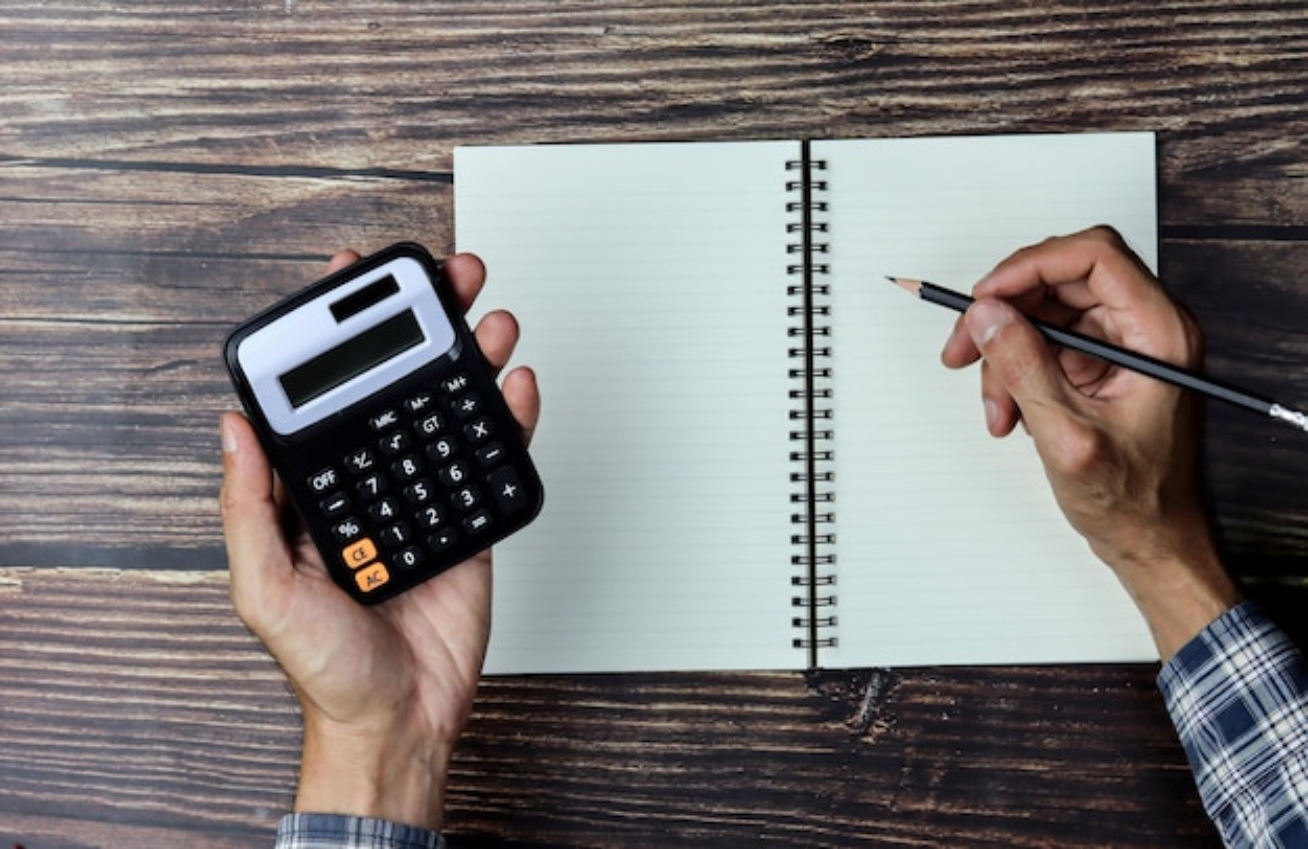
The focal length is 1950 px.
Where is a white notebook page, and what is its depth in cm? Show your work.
Pixel: (924, 419)
Endpoints: (958, 661), (962, 139)
Span in pixels = sqrt((962 - 958)^2 + (661 - 139)^2) = 522 px
Physical span: about 21.1 cm
Depth = focal length * physical span / span in pixels = 1950 * 21.1 / 522 = 78.8 cm
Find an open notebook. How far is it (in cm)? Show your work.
Pixel: (782, 404)
Endpoints: (487, 304), (1127, 599)
Span in pixels = sqrt((1127 - 487)^2 + (599 - 304)^2) = 705 px
Physical span: about 28.4 cm
Depth = focal length * physical span / span in pixels = 1950 * 28.4 / 705 = 78.6 cm
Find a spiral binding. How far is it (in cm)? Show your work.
Pixel: (811, 406)
Endpoints: (807, 143), (815, 666)
Span in pixels = sqrt((815 - 807)^2 + (666 - 143)^2) = 523 px
Physical span: about 21.1 cm
Depth = focal length * physical span / span in pixels = 1950 * 21.1 / 523 = 78.7 cm
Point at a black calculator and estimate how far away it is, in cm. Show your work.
Pixel: (383, 423)
Endpoints: (320, 281), (450, 565)
Span in pixels = sqrt((450 - 320)^2 + (565 - 281)^2) = 312 px
Physical span: about 11.4 cm
Depth = focal length * physical span / span in pixels = 1950 * 11.4 / 312 = 71.2 cm
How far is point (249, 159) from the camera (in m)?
0.785
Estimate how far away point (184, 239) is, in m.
0.784
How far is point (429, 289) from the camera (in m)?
0.714
